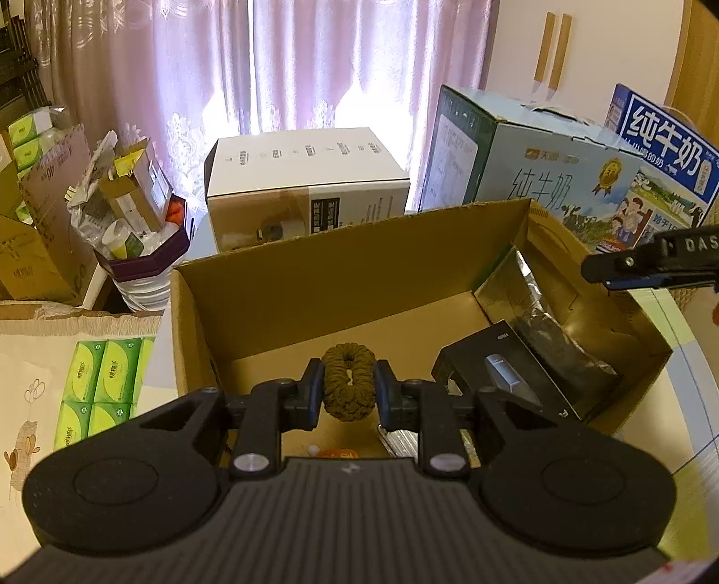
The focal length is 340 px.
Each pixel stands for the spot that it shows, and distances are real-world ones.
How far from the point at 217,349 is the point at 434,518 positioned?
267 mm

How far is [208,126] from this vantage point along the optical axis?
1095 millimetres

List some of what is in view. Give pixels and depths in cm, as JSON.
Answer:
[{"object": "cardboard box", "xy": [337, 288], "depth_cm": 28.2}]

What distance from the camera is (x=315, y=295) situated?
0.912 feet

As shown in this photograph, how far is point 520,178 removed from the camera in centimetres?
30.1

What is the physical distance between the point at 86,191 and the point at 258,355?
28.11 inches

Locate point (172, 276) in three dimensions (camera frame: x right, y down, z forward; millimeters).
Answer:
(-117, -7, 196)

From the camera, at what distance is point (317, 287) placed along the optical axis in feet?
0.888

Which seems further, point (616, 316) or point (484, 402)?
point (616, 316)

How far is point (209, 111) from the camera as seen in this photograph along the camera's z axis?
3.472 feet

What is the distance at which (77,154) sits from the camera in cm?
68.5

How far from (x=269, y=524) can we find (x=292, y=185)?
261 mm

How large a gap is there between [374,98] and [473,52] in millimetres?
429

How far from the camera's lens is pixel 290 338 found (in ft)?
1.010

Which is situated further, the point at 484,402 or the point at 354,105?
the point at 354,105

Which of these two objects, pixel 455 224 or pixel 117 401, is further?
pixel 117 401

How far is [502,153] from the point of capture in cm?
27.7

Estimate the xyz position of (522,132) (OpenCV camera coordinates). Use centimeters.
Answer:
(15.9, -14.5, 26.1)
